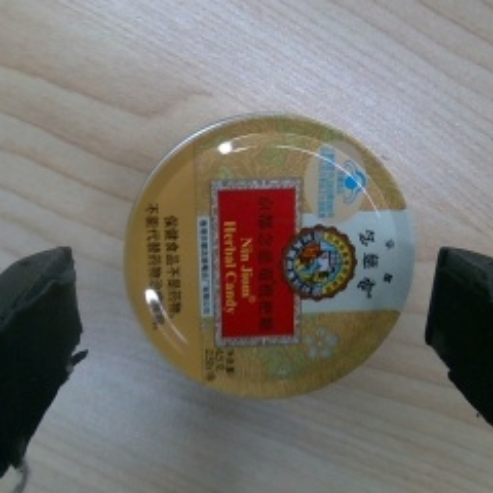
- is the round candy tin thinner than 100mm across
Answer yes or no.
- Yes
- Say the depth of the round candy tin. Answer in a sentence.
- By my estimate, the round candy tin is 106mm from the camera.
